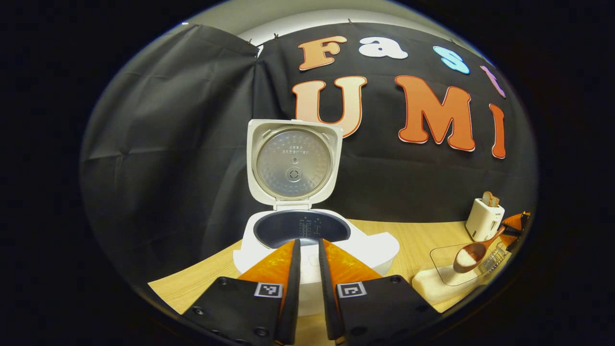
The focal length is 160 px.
[request] Verify: point (315,82) has smaller depth from the camera than the wooden table at (423,240). (Y/N)
[reply] N
[request] Compare the depth of point (262,75) and point (325,265); which is closer to the camera?
[reply] Point (325,265)
[request] Need depth of point (350,121) from the camera. (in millimeters)
[reply] About 539 mm
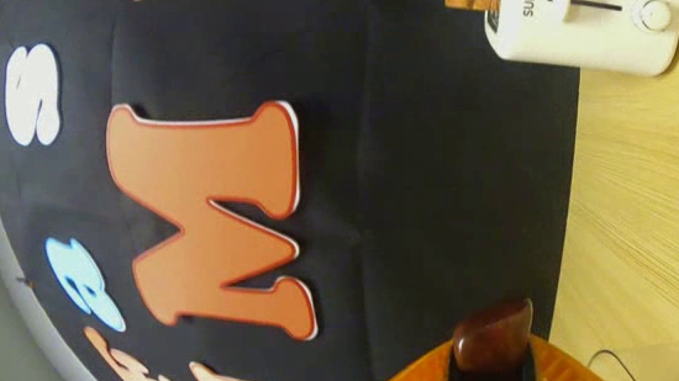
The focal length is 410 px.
[request] Verify: point (432,160) has smaller depth from the camera than point (635,173). (Y/N)
[reply] N
[request] Compare the depth of point (447,158) and point (599,257); which is closer to the camera?
[reply] Point (599,257)
[request] Need depth of point (349,211) from the camera. (in millimeters)
[reply] About 523 mm
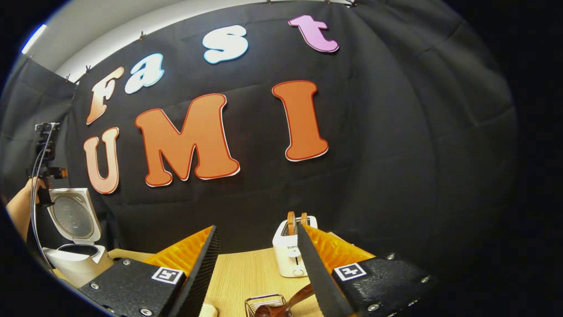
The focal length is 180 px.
[request] Verify: point (246,18) has smaller depth from the camera than point (148,108). (Y/N)
[reply] N
[request] Need depth of point (258,42) from the camera. (in millimeters)
[reply] About 496 mm
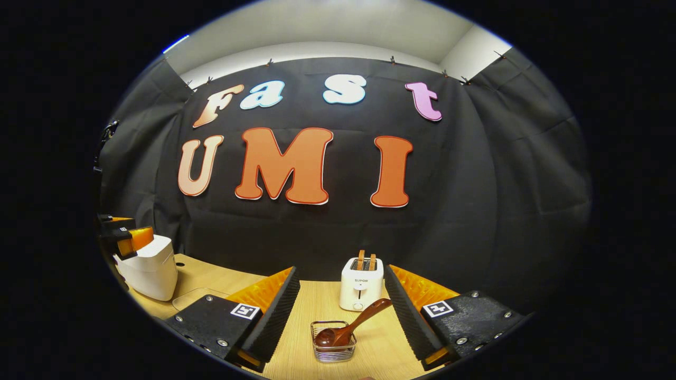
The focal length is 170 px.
[request] Verify: the white toaster at (362,282) has smaller depth from the camera than point (405,218). (Y/N)
[reply] Y
[request] Need depth of point (468,221) from the camera. (in millimeters)
[reply] About 579 mm
